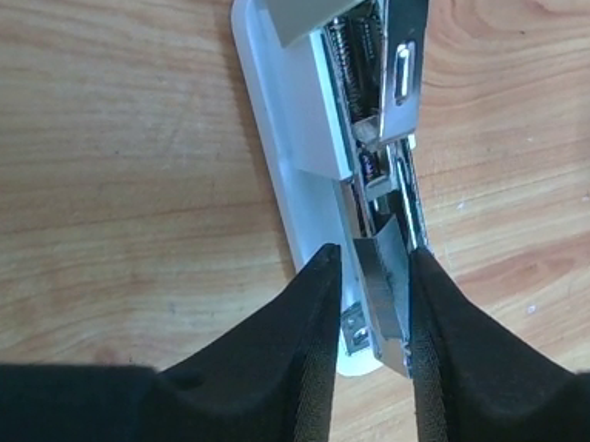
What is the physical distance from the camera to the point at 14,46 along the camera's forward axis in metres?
0.130

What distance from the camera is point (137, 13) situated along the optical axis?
14.0cm

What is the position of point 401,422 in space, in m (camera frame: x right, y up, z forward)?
(0.033, -0.062, 0.207)

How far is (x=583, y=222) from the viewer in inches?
9.26

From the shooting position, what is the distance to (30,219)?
13.9cm

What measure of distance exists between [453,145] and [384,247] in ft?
0.198

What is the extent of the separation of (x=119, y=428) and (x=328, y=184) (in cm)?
12.9

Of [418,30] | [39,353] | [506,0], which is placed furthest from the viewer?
[506,0]

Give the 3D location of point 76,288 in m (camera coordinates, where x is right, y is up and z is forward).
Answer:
(-0.045, -0.014, 0.147)

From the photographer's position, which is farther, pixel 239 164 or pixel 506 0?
pixel 506 0

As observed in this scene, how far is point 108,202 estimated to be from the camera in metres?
0.146

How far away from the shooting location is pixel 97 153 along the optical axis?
143 millimetres

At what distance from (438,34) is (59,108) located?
0.102 m

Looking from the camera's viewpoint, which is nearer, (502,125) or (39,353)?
(39,353)

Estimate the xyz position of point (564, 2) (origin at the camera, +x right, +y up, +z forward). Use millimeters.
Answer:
(88, 72, 205)

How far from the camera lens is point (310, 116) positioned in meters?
0.141

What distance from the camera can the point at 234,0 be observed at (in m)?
0.149

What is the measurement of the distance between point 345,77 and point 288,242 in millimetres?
50

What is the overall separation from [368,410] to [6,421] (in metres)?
0.174

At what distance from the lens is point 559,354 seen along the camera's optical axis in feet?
0.803

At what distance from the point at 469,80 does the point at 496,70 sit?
12 mm

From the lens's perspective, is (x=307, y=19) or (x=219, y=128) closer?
(x=307, y=19)

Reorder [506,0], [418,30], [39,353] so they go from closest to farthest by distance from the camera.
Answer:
[418,30], [39,353], [506,0]
